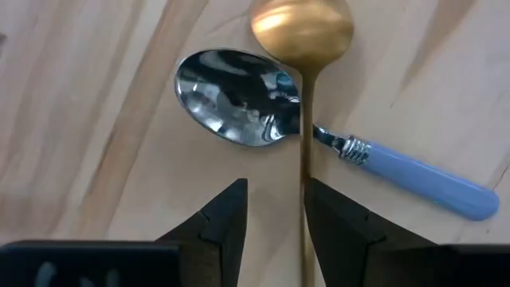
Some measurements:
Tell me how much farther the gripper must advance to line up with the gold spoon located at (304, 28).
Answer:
5 mm.
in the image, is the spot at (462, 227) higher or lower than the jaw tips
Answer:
Lower.
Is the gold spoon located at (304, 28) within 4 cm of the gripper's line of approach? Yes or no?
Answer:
No.
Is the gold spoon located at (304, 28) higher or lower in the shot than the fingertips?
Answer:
Higher.
